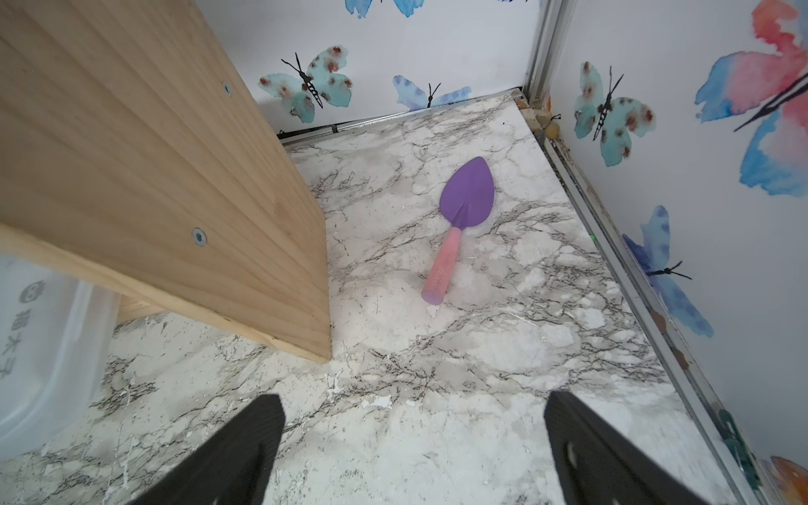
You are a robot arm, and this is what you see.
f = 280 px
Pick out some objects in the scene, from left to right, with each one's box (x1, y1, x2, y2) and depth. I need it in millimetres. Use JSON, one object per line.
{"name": "wooden shelf", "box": [0, 0, 331, 361], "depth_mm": 132}
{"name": "purple garden trowel", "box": [421, 157, 494, 305], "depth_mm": 388}

